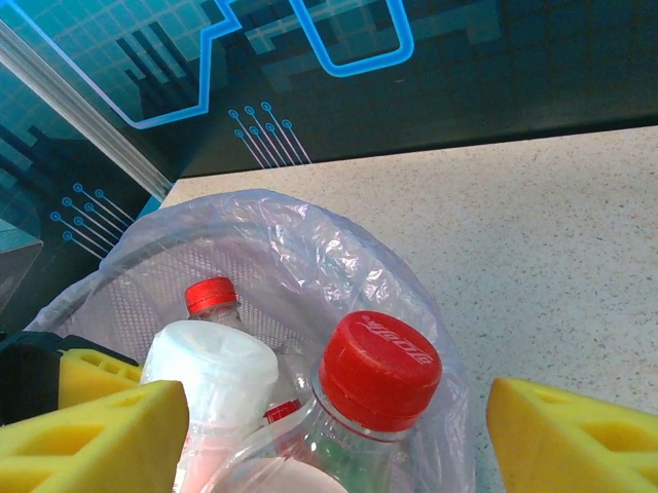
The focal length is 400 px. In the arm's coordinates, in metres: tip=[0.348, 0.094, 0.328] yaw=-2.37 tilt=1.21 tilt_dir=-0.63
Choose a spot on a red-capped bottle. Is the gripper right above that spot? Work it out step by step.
Red-capped bottle: at (378, 372)
Spot straight below the gripper: (356, 416)
Offset right in the image ≈ 0.009 m
Offset up in the image ≈ 0.006 m
Image right, in the arm's axes = (cos(yaw), sin(yaw)) = (cos(-2.37), sin(-2.37)) = (-0.717, -0.697)
Image up, in the arm's axes = (-sin(yaw), cos(yaw)) = (0.697, -0.717)
Move = offset right * image right + offset up * image up = 0.009 * (-0.717, -0.697) + 0.006 * (0.697, -0.717) = (-0.002, -0.011) m
New position = tip + move = (0.348, 0.094) + (-0.002, -0.011) = (0.346, 0.083) m
Length of the move = sqrt((-0.002)^2 + (-0.011)^2) = 0.011 m
Lined up (within 0.02 m)? 0.011 < 0.02, so yes
